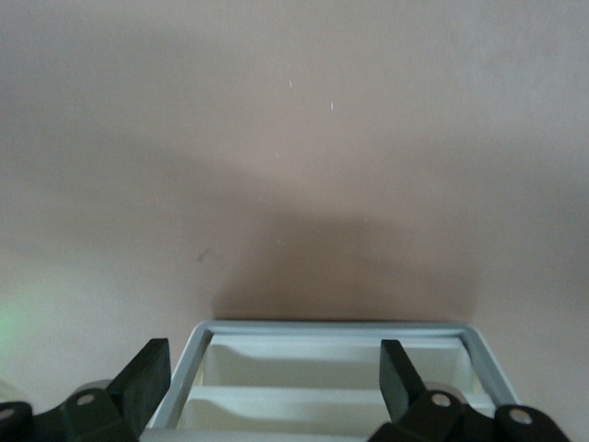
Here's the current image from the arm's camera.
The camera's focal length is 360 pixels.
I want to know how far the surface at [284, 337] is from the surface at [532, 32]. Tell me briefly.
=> They're about 32.0 cm apart.
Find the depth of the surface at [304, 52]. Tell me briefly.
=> That's 25.7 cm.
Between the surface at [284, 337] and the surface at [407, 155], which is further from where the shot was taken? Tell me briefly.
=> The surface at [284, 337], it's more distant.
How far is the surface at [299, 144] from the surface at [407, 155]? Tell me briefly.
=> roughly 8.7 cm
